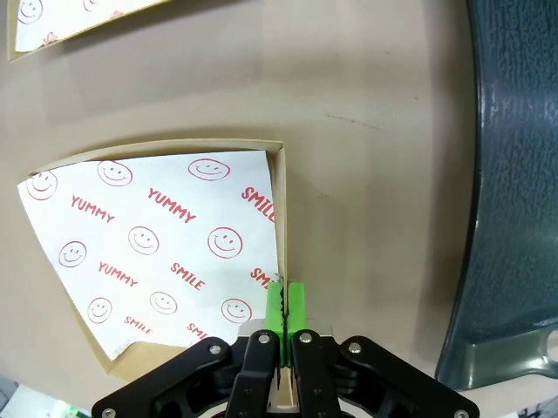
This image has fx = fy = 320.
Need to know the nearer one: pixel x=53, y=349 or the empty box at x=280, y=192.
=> The empty box at x=280, y=192 is nearer.
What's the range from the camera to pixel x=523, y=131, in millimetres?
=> That's 116 mm.
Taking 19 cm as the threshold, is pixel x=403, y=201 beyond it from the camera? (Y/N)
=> N.
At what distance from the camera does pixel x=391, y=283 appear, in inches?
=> Close to 6.1 in.
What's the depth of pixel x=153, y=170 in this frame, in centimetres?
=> Looks like 13.4 cm.
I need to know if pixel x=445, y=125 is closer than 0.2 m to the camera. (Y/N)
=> Y.
